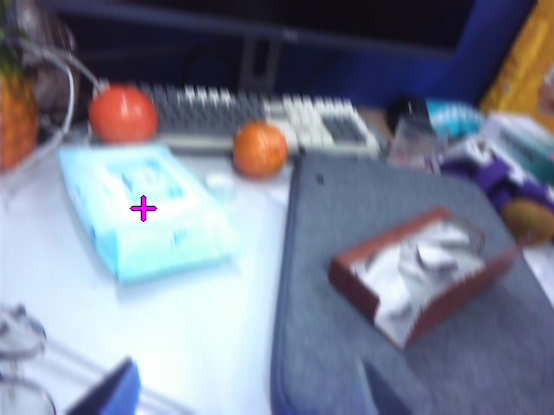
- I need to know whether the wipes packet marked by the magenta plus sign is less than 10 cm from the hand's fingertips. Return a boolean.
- false
